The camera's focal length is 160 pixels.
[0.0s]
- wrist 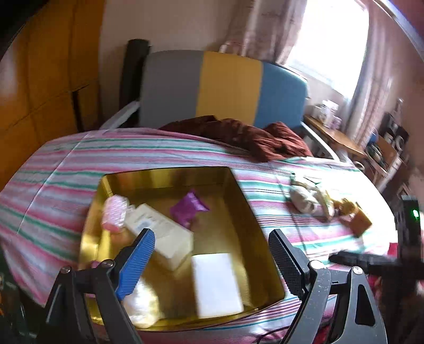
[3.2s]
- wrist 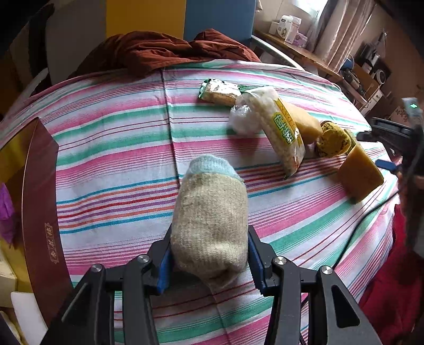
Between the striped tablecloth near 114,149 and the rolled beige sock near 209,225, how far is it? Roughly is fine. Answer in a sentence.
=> The Euclidean distance from the rolled beige sock near 209,225 to the striped tablecloth near 114,149 measures 13 centimeters.
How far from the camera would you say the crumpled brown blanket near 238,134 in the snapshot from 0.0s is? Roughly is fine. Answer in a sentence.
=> The crumpled brown blanket near 238,134 in the snapshot from 0.0s lies at roughly 50 centimeters from the camera.
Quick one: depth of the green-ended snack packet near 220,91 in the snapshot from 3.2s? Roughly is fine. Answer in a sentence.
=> Measured from the camera, the green-ended snack packet near 220,91 in the snapshot from 3.2s is 19 centimeters away.
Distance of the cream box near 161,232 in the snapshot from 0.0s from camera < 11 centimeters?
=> no
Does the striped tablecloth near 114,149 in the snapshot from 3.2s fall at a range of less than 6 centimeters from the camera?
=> no
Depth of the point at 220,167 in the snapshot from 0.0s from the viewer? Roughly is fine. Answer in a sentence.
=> Seen from the camera, the point at 220,167 in the snapshot from 0.0s lies at a depth of 35 centimeters.
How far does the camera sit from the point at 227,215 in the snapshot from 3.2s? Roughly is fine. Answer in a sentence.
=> The image puts the point at 227,215 in the snapshot from 3.2s at a depth of 9 centimeters.
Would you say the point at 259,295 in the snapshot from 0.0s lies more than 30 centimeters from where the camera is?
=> no
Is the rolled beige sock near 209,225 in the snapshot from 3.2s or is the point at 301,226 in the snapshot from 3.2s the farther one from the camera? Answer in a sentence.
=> Of the rolled beige sock near 209,225 in the snapshot from 3.2s and the point at 301,226 in the snapshot from 3.2s, the one farther from the camera is the point at 301,226 in the snapshot from 3.2s.
